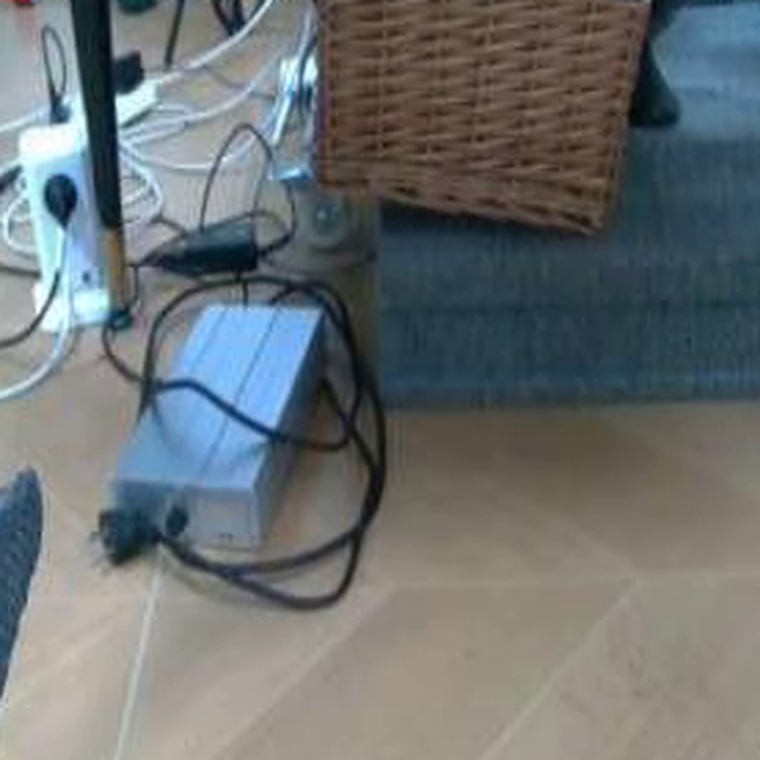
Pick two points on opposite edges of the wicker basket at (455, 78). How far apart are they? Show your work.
True span: about 28.7 cm
Opposite edges: (321, 58), (628, 104)
Apparent span = sqrt((628 - 321)^2 + (104 - 58)^2) = 310 px
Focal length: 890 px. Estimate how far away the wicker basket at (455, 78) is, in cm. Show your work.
Distance = focal length * true span / apparent span = 890 * 28.7 / 310 = 82.4 cm
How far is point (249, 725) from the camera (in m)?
0.649
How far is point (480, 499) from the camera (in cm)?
80.7
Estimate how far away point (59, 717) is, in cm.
66.2
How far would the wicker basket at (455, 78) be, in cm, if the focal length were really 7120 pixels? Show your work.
Distance = focal length * true span / apparent span = 7120 * 28.7 / 310 = 659.2 cm
